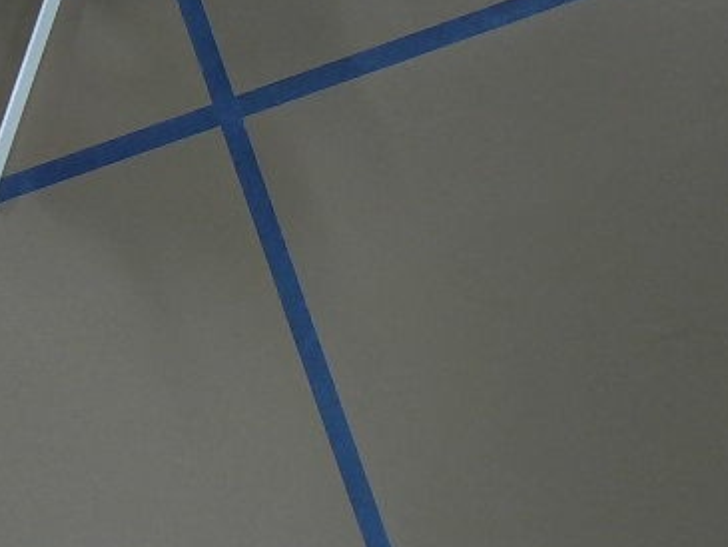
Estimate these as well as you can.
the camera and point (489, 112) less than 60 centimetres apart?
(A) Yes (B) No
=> A
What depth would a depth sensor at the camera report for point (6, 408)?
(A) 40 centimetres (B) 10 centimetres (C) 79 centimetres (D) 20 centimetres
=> A
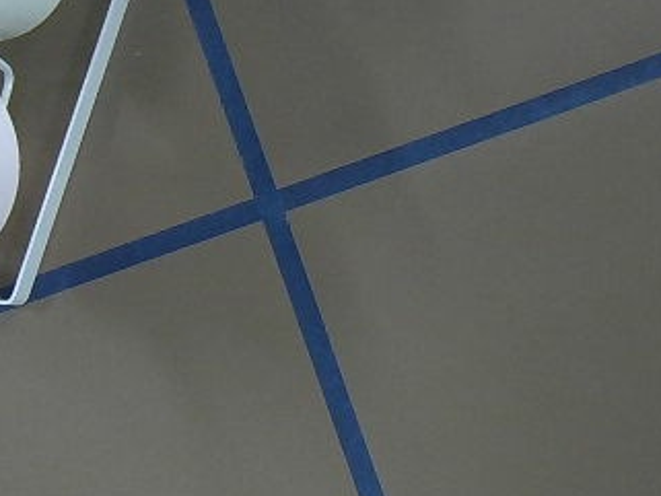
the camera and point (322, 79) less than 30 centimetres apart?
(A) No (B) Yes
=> A
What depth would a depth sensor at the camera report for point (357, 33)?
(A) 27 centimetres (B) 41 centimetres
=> B
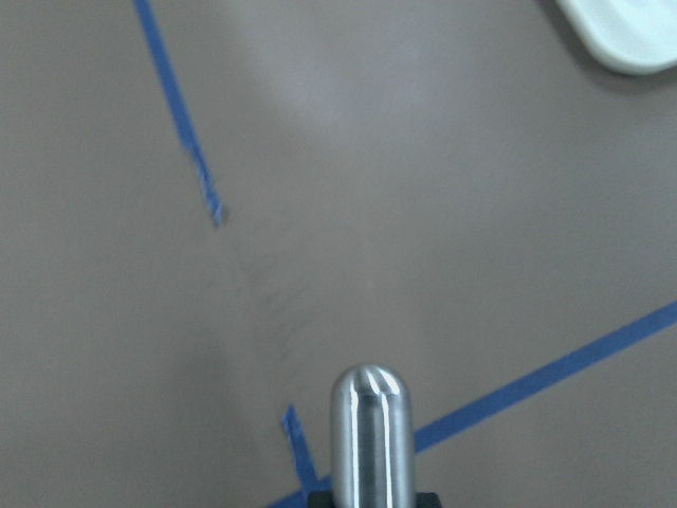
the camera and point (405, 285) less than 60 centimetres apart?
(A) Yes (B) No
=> A
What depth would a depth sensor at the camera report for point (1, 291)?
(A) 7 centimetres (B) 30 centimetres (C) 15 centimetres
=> B
